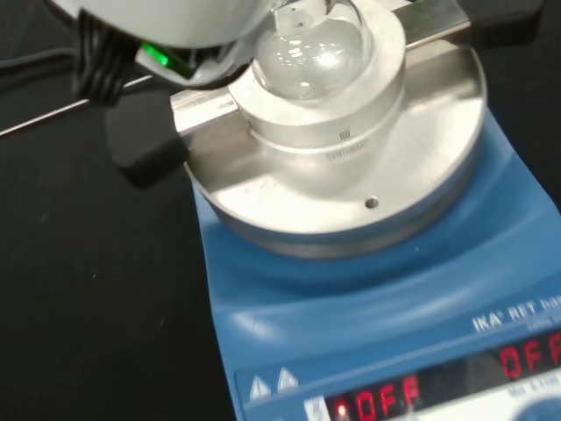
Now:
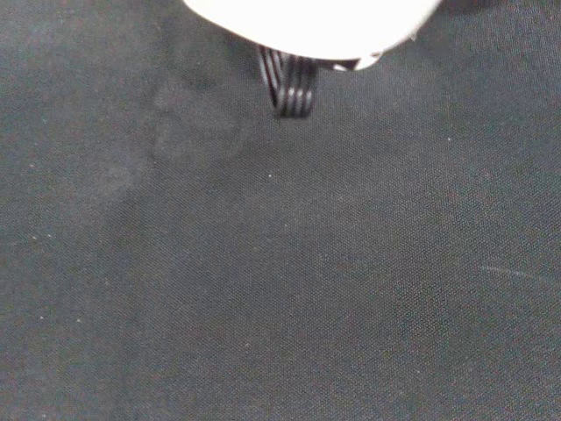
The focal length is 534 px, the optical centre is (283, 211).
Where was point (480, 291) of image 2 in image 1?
out of view
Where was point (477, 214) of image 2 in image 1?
out of view
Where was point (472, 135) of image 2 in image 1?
out of view
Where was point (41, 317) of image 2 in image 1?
out of view
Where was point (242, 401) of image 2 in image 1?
out of view
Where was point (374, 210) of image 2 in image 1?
out of view
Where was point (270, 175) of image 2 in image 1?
out of view
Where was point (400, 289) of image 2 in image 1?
out of view
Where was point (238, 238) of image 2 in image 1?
out of view
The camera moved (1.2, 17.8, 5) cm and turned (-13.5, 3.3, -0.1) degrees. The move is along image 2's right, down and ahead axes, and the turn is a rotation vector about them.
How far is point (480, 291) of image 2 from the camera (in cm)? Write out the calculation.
Match in image 1: out of view, so can't triangulate
Depth ≈ 17.3 cm
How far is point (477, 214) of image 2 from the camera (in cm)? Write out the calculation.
Match in image 1: out of view, so can't triangulate
Depth ≈ 18.1 cm
